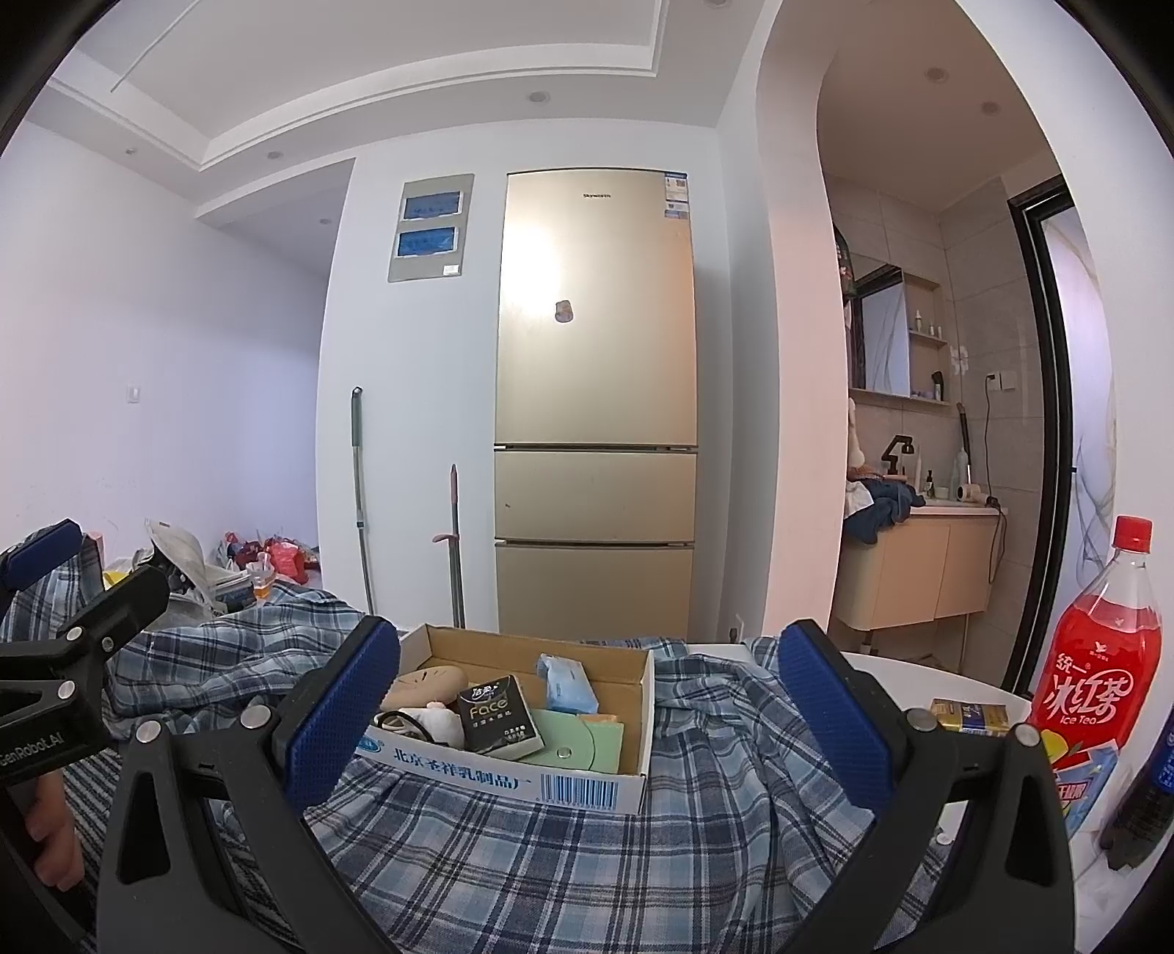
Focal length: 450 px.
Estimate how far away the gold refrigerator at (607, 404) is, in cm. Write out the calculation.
Actual size ≈ 50.9 cm
Edges: (497, 404), (695, 404)
Size in the image = 695 - 497 = 198 px
Distance = focal length · actual size / size in the image = 450 · 50.9 / 198 = 115.7 cm
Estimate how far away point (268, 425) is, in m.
2.72
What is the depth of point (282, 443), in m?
2.86
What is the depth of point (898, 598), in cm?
121.1
